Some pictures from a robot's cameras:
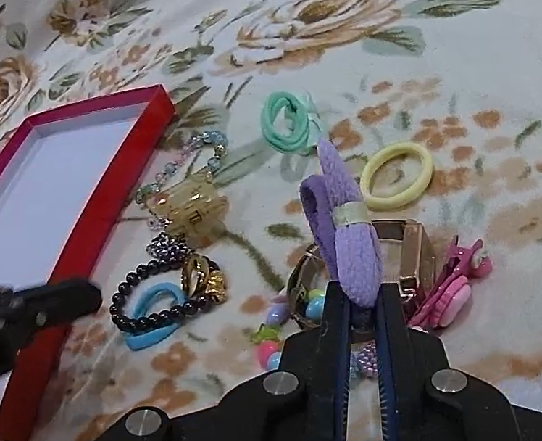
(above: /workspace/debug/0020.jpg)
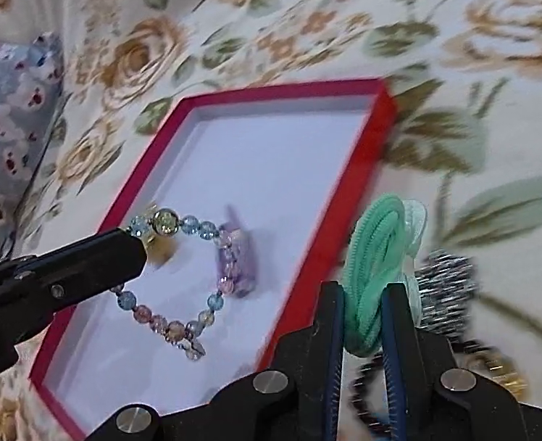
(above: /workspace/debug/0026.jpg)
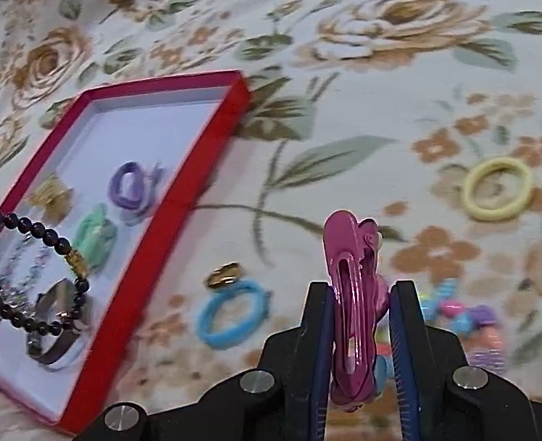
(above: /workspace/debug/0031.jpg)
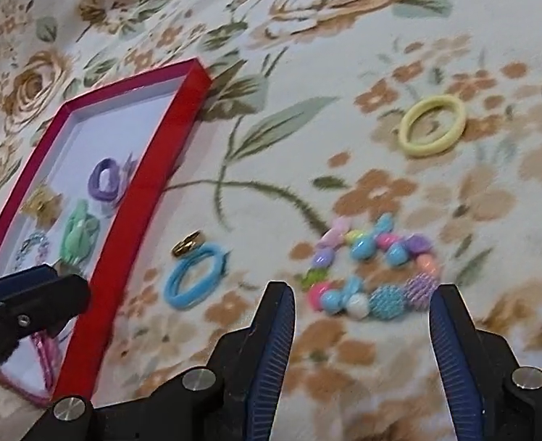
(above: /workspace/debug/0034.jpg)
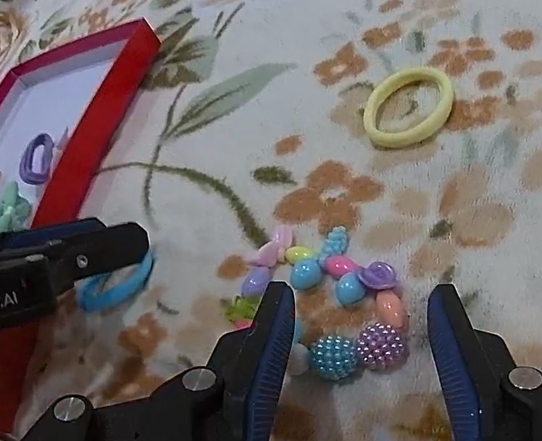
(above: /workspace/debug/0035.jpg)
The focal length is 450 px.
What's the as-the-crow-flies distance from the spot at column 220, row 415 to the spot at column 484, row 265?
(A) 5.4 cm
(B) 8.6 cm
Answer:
(B) 8.6 cm
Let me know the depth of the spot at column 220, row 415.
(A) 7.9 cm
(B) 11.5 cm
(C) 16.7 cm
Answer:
(A) 7.9 cm
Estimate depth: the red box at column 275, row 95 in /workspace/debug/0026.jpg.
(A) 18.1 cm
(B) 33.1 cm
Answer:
(B) 33.1 cm
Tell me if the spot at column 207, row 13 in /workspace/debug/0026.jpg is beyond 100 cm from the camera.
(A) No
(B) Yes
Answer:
(A) No
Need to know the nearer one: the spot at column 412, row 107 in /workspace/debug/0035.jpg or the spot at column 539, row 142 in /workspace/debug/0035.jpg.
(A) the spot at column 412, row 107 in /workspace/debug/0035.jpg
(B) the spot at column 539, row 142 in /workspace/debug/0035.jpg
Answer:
(B) the spot at column 539, row 142 in /workspace/debug/0035.jpg
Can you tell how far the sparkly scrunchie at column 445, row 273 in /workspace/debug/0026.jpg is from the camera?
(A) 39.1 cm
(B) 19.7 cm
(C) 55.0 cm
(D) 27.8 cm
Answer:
(B) 19.7 cm
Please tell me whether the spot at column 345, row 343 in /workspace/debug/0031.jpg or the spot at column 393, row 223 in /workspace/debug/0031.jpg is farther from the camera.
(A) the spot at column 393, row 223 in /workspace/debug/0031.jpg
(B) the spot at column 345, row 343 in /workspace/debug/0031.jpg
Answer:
(A) the spot at column 393, row 223 in /workspace/debug/0031.jpg
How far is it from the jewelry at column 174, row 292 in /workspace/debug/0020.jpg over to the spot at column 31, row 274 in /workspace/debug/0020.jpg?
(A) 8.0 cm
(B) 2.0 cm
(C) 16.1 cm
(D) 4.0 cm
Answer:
(C) 16.1 cm
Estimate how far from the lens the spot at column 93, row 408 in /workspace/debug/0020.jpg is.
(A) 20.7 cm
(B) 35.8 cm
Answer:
(A) 20.7 cm
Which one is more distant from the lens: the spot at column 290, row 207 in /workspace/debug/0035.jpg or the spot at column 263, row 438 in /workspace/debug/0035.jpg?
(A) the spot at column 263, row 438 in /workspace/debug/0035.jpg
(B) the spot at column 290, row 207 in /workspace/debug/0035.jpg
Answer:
(B) the spot at column 290, row 207 in /workspace/debug/0035.jpg
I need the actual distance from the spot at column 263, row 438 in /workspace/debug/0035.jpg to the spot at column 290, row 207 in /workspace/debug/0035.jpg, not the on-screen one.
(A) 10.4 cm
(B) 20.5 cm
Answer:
(A) 10.4 cm
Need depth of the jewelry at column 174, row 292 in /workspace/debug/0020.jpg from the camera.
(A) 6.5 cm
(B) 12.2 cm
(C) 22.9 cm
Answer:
(C) 22.9 cm
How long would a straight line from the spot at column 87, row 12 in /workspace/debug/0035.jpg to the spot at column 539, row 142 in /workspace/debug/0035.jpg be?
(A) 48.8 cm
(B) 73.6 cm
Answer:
(A) 48.8 cm
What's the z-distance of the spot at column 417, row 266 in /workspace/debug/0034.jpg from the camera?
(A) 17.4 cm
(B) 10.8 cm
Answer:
(A) 17.4 cm
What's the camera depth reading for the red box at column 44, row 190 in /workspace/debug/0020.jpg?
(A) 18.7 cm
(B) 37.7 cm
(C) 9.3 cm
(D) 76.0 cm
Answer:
(B) 37.7 cm
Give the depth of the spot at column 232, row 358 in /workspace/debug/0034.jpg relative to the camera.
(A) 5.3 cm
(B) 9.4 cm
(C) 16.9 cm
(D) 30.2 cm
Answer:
(B) 9.4 cm
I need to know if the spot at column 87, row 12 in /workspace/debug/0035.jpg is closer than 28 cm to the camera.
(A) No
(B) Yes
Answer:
(A) No
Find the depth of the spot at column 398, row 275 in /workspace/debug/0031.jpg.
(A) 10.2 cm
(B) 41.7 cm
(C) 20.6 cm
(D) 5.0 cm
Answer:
(C) 20.6 cm
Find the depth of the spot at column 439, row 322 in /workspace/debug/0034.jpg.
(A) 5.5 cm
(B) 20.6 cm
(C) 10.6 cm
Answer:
(C) 10.6 cm
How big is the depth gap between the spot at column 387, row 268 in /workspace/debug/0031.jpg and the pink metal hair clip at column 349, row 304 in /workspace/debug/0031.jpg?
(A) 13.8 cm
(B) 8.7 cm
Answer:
(B) 8.7 cm
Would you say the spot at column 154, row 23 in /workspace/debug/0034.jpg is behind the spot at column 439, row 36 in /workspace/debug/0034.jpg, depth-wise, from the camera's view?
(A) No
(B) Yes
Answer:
(B) Yes
